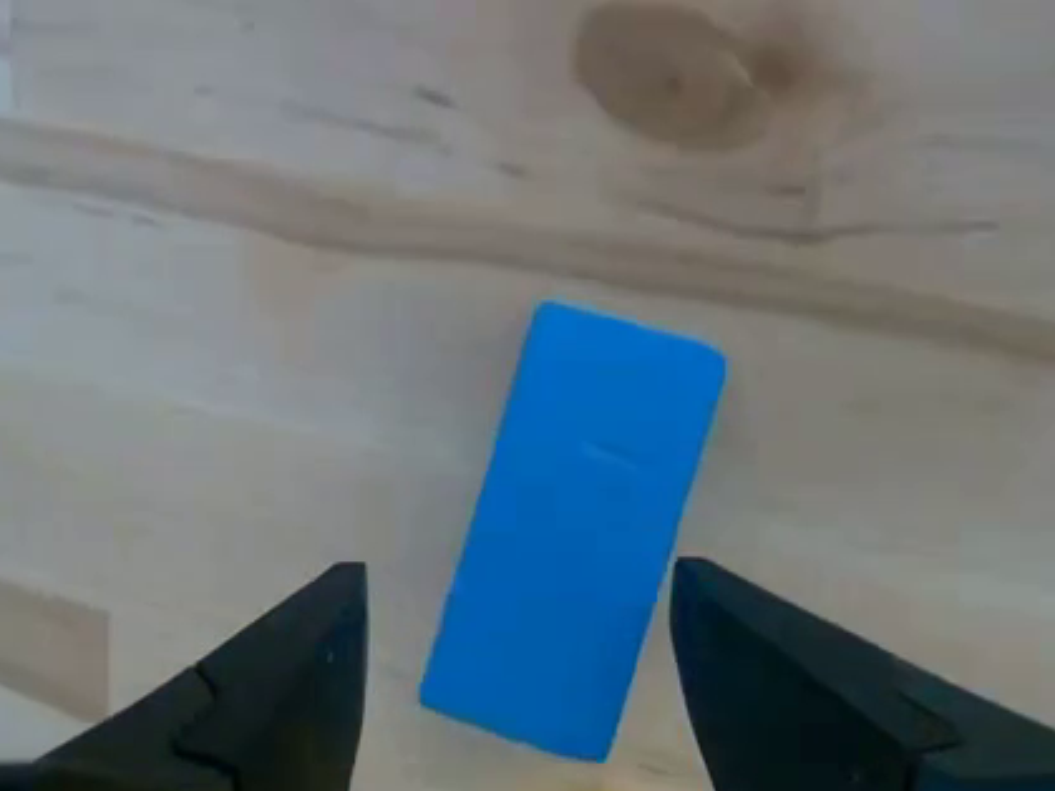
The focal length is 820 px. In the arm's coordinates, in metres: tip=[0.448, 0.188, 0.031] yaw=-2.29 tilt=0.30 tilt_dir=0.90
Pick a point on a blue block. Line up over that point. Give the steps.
Blue block: pixel (618, 384)
Where the gripper would land: (550, 542)
Error right in the image: about 0.007 m
Error up in the image: about 0.022 m
Image right, in the arm's axes = (cos(yaw), sin(yaw)) = (cos(-2.29), sin(-2.29)) = (-0.659, -0.752)
Image up, in the arm's axes = (-sin(yaw), cos(yaw)) = (0.752, -0.659)
Move = error right * image right + error up * image up = 0.007 * (-0.659, -0.752) + 0.022 * (0.752, -0.659) = (0.012, -0.020) m
Goal = tip + move = (0.448, 0.188) + (0.012, -0.020) = (0.460, 0.168) m
Distance to move = sqrt(0.012^2 + (-0.020)^2) = 0.023 m
Already lined up (within 0.02 m)? 0.023 >= 0.02, so no
